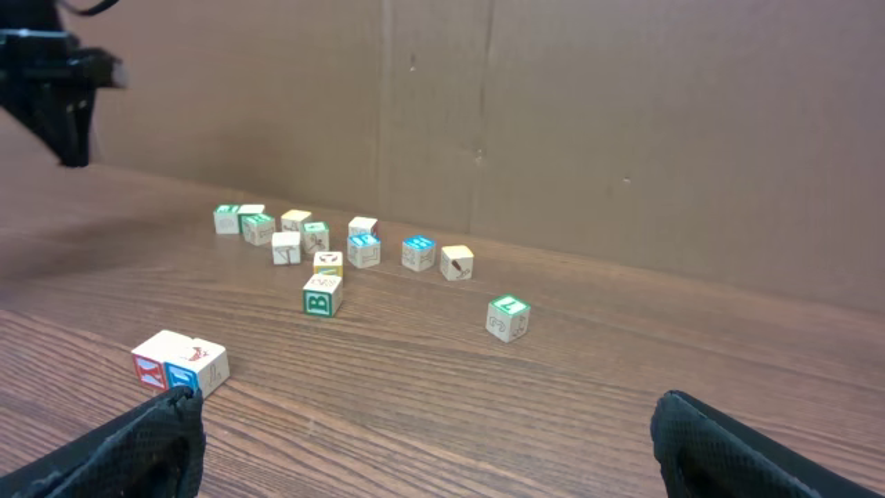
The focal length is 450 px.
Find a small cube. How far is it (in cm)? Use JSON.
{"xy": [508, 310], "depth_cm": 41.9}
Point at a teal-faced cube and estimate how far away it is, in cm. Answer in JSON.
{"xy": [419, 246], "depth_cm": 53.3}
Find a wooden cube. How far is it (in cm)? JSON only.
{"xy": [457, 255], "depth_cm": 52.0}
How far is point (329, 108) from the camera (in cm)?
66.3
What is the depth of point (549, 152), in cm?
57.8
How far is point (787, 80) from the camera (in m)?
0.469
